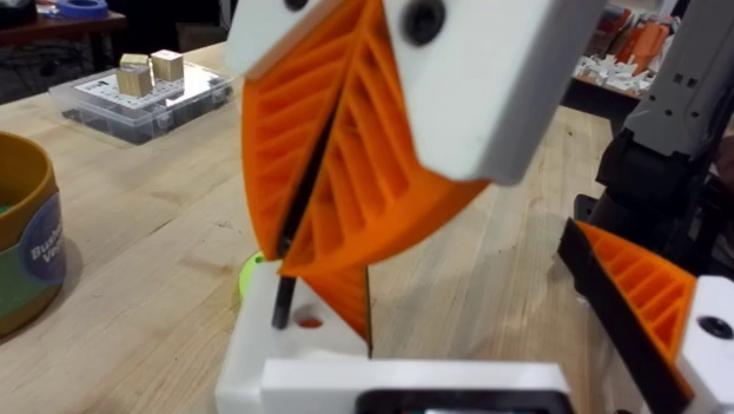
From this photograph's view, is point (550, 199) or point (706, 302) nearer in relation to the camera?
point (706, 302)

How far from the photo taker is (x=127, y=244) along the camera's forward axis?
15.42 inches

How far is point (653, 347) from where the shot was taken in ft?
0.45

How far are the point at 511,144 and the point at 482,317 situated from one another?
12.56 inches

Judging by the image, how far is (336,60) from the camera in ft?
0.43

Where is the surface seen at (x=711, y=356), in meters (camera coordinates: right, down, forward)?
(0.102, 0.044, 0.127)

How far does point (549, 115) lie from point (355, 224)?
59mm

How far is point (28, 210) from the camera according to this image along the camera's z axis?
0.27 m

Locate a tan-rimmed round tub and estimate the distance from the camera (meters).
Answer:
[15, 230], 0.261 meters

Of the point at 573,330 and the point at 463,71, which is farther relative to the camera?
the point at 573,330

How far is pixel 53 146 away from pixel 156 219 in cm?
19.1

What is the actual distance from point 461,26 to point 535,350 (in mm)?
340

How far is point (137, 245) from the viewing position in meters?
0.39

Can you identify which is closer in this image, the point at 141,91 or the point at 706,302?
the point at 706,302

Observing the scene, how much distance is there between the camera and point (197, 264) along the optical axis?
15.27 inches

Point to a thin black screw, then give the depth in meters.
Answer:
(283, 303), 0.149 meters

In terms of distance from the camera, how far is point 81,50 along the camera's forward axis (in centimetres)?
239.7

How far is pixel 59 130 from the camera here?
0.53 metres

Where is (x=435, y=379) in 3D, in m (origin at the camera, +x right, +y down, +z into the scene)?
(0.016, 0.039, 0.098)
